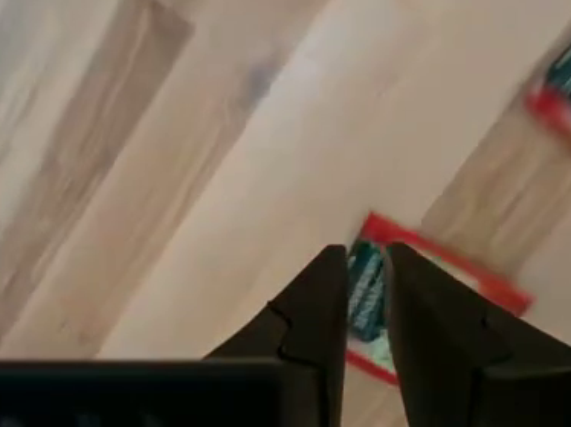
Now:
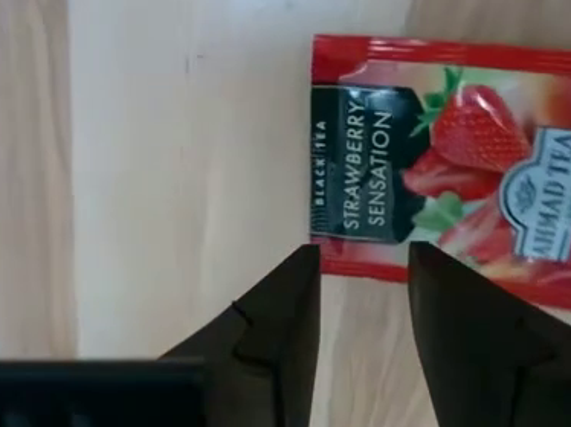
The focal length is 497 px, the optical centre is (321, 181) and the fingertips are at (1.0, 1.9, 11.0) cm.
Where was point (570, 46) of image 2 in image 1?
[496, 268]
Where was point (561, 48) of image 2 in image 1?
[491, 268]
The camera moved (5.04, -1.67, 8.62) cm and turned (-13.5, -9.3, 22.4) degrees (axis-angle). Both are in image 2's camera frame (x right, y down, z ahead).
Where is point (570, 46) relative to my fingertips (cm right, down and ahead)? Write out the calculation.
Same point in image 1: (496, 268)
Lens distortion: small, but the parallax is too slight for a reliable depth
Depth ≈ 11.1 cm
Right of the camera = (x - centre x) × depth / focal length = (570 - 321) × 11.1 / 497 = 5.6 cm
Down from the camera = (y - centre y) × depth / focal length = (46 - 181) × 11.1 / 497 = -3.0 cm
Offset = (right, down, depth) - fingertips = (5.6, -3.0, 11.1) - (1.0, 1.9, 11.0) = (4.6, -4.9, 0.1) cm
Would closing now pinch that exact spot? no
